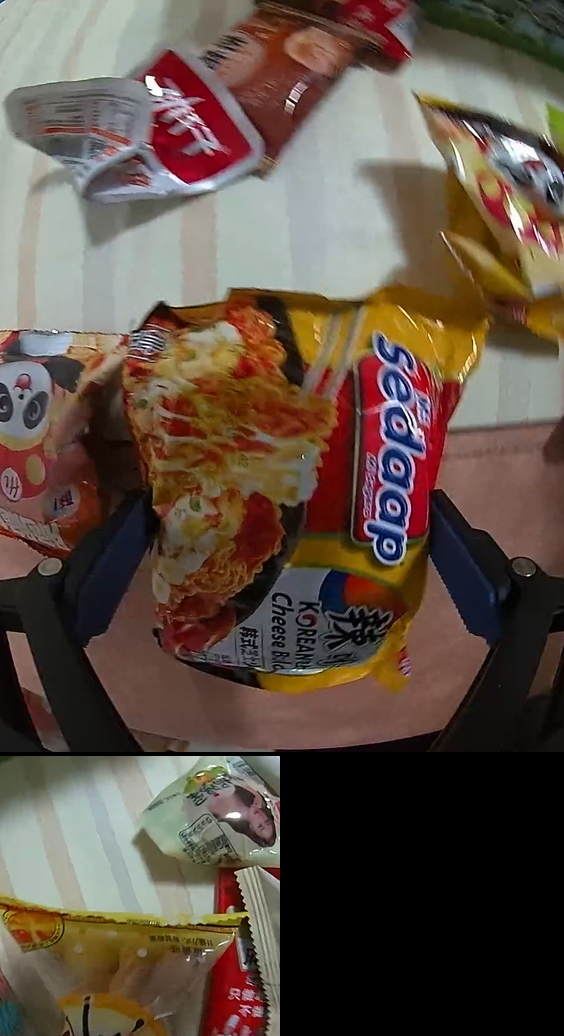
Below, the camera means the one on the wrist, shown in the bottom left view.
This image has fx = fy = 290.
The depth of the red packet at [238, 1019] is 0.116 metres.
The depth of pixel [107, 1025] is 0.083 metres.
Going straight from pixel [43, 1028] to the red packet at [238, 1019] covers 0.092 metres.
The direct distance between pixel [236, 1003] and pixel [53, 865] works out to 0.101 metres.
Measured point to point, pixel [19, 973] and pixel [245, 1007] are 0.105 metres apart.
The camera sees pixel [245, 1007] at a depth of 0.116 metres.
The distance between the camera and pixel [53, 865] comes out to 0.122 metres.
Seen from the camera, pixel [19, 973] lies at a depth of 0.120 metres.
